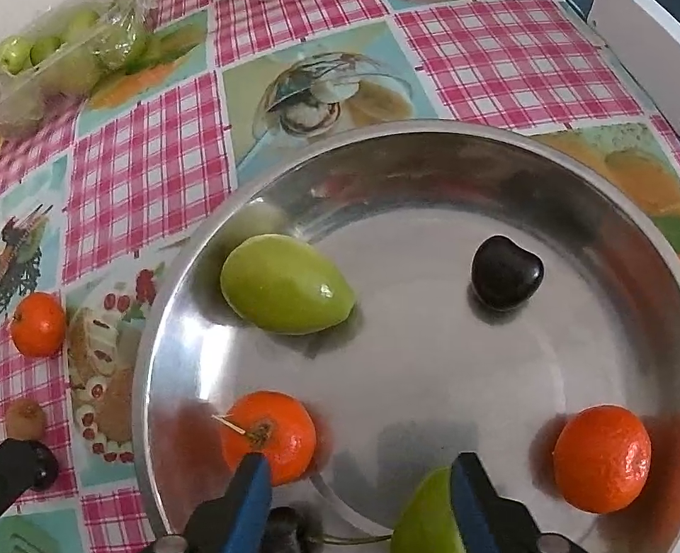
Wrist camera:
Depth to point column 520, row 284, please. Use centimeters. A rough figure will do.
It's 16 cm away.
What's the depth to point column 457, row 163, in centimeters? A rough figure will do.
Somewhere near 19 cm.
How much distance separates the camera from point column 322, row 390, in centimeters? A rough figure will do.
18 cm or so.
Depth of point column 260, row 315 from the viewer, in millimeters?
173 mm.
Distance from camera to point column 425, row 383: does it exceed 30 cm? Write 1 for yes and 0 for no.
0
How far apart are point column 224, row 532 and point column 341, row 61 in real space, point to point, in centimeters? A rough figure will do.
I'd say 26 cm.
